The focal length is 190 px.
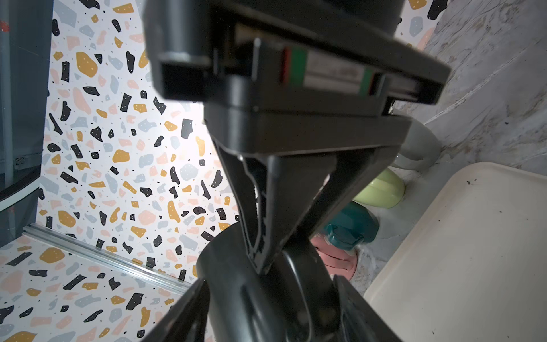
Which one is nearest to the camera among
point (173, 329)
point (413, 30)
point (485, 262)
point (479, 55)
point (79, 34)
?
point (173, 329)

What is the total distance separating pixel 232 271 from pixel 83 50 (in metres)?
0.80

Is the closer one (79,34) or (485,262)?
(485,262)

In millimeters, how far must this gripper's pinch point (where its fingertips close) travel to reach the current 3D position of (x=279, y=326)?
16

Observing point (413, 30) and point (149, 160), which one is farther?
point (149, 160)

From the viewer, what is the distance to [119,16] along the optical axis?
0.52 meters

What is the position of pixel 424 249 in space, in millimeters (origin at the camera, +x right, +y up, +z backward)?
(214, -90, -265)

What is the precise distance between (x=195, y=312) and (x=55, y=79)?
873mm

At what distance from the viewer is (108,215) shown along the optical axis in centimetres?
68.1

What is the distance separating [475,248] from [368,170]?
248 mm

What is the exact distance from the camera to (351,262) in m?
0.39

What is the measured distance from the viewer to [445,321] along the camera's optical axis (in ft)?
0.69

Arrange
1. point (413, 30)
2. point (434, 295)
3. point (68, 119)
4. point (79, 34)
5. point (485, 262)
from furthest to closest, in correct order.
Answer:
1. point (68, 119)
2. point (79, 34)
3. point (413, 30)
4. point (434, 295)
5. point (485, 262)

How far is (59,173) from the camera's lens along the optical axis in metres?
0.65

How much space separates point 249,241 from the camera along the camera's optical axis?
10.2cm

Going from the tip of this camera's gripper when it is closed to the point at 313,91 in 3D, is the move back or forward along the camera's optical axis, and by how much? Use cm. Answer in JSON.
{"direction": "back", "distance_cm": 5.3}

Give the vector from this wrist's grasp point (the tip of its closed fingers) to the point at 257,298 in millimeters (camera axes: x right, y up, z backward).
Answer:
(-6, -7, -7)

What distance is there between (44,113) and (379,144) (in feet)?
3.13

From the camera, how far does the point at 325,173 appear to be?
5.7cm

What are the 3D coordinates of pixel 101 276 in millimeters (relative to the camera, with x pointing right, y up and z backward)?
(-591, -313, -668)

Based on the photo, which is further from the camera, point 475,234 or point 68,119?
point 68,119

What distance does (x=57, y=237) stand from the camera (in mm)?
695

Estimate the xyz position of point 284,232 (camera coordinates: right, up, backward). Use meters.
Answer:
(0.005, -0.019, -0.073)

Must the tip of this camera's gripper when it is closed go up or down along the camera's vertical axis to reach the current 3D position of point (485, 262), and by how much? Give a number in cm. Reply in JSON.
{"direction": "down", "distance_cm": 2.9}

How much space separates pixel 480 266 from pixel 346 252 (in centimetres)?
20.7

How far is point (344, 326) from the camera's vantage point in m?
0.08

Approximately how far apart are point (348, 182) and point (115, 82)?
0.75 metres
